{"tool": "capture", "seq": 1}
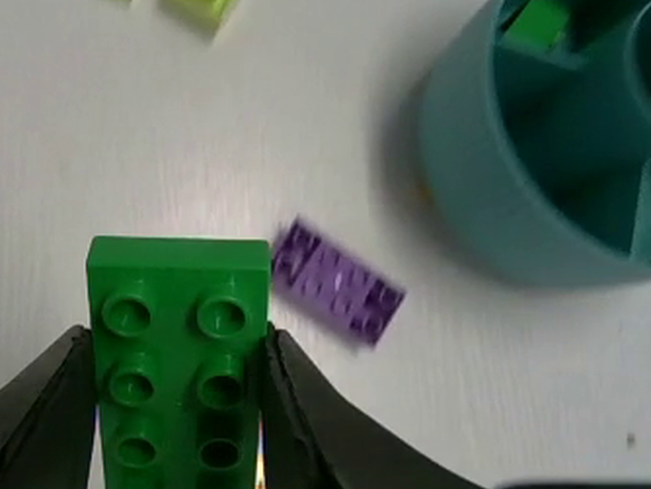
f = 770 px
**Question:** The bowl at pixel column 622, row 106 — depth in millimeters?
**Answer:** 305 millimetres.

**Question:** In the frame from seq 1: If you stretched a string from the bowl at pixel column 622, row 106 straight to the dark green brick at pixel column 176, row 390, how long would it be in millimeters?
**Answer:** 227 millimetres.

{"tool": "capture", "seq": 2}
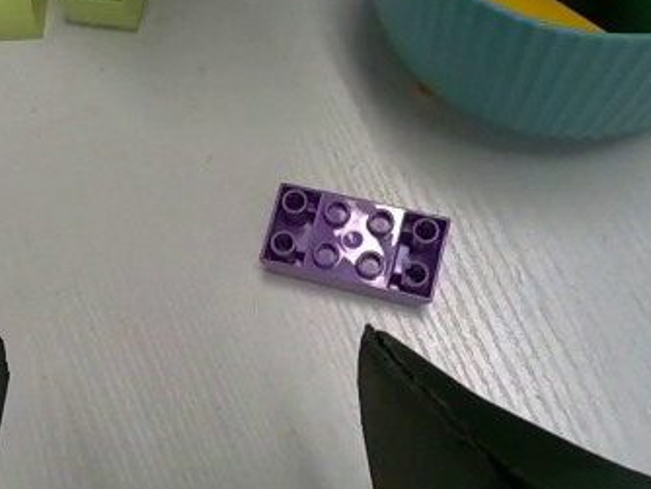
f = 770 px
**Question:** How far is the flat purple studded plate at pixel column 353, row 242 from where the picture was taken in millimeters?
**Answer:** 280 millimetres.

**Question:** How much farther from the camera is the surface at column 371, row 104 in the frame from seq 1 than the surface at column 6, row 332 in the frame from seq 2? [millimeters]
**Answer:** 102 millimetres.

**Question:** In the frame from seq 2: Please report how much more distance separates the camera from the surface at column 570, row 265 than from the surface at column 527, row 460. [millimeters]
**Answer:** 206 millimetres.

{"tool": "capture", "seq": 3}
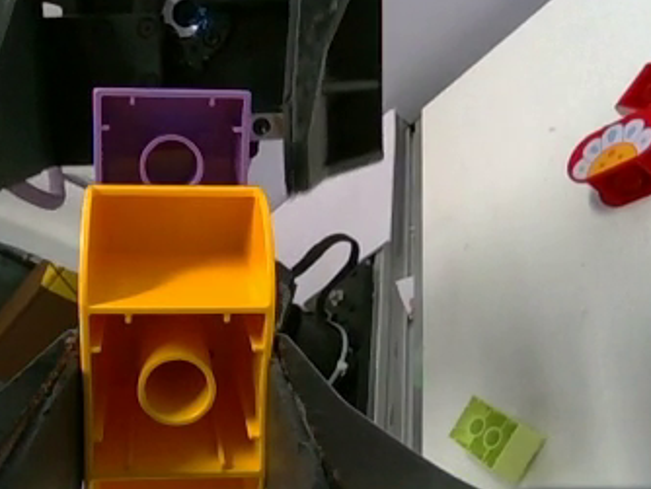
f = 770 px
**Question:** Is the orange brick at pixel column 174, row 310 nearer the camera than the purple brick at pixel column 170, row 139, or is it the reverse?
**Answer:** The orange brick.

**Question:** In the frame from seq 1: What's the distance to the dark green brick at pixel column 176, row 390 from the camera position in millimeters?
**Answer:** 143 millimetres.

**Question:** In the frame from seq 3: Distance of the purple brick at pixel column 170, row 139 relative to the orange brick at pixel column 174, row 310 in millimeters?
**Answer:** 48 millimetres.

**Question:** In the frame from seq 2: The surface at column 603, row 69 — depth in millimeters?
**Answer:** 230 millimetres.

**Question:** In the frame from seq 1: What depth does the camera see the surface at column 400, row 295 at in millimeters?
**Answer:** 361 millimetres.

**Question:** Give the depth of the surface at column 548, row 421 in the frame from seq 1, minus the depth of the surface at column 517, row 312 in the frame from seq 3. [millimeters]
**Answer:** -133 millimetres.

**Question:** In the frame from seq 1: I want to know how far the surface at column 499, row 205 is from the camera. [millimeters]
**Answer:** 327 millimetres.

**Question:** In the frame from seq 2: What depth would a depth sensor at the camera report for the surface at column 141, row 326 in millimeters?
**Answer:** 295 millimetres.

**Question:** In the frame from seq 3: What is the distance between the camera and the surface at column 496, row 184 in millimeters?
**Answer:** 618 millimetres.

